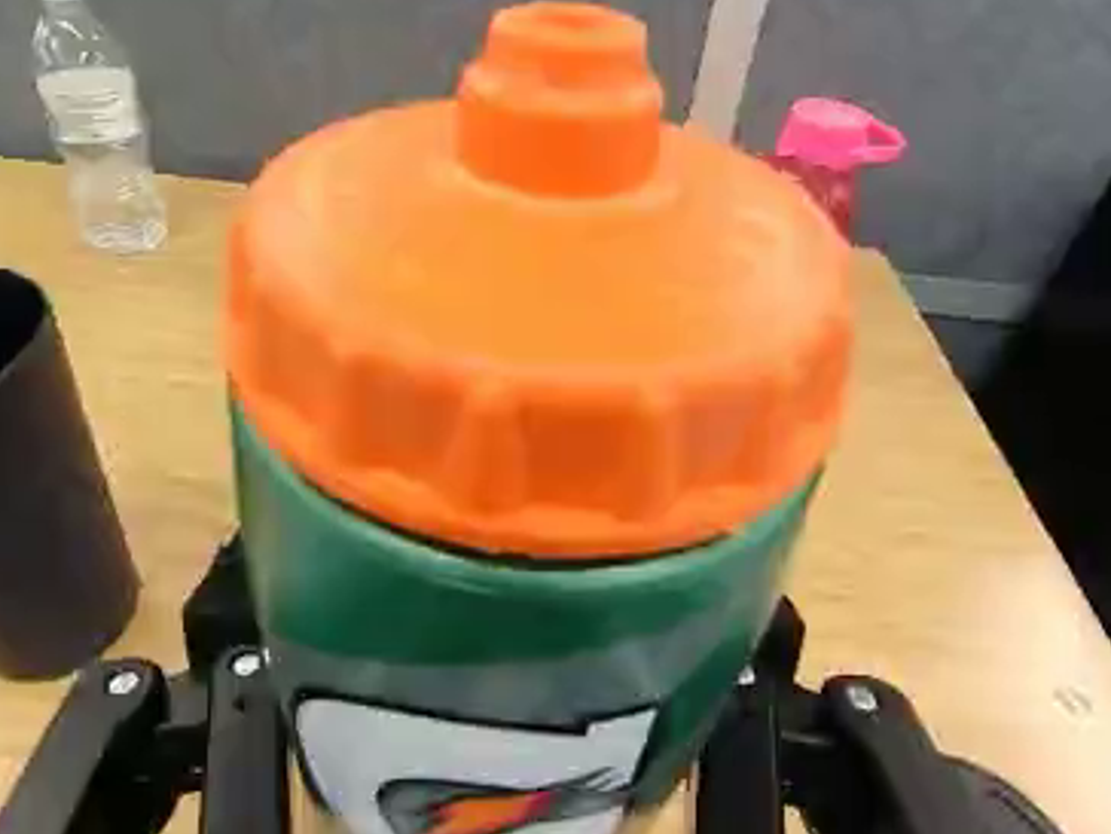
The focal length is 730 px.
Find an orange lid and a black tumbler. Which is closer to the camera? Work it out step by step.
Orange lid: pixel (541, 325), depth ≈ 5.9 cm
Black tumbler: pixel (32, 578), depth ≈ 28.5 cm
Comparison: 5.9 < 28.5
Closer: orange lid
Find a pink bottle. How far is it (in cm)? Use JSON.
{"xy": [825, 142], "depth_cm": 43.4}
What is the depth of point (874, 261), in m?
0.65
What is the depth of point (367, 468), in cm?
6.0
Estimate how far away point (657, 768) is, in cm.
8.6
